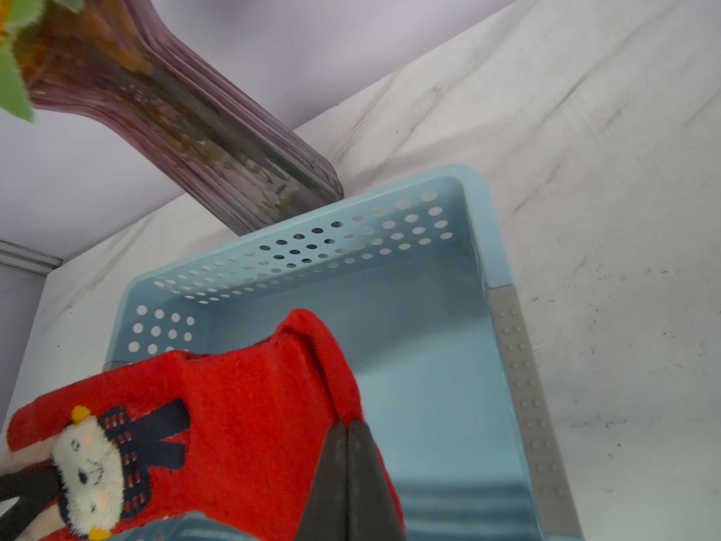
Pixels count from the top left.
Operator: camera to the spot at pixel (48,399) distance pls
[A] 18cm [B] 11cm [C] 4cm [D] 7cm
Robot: [A]
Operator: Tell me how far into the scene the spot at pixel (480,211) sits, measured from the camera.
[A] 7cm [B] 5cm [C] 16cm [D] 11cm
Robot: [C]
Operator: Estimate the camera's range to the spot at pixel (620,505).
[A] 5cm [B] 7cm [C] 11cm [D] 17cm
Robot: [D]
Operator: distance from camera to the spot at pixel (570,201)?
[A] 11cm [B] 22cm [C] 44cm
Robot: [B]
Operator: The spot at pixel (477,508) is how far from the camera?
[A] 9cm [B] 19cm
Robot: [B]
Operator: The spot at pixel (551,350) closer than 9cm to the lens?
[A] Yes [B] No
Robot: [B]
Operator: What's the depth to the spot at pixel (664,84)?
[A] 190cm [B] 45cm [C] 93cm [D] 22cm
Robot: [D]
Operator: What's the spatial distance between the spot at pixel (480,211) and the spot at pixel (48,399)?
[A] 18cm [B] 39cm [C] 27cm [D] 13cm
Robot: [C]
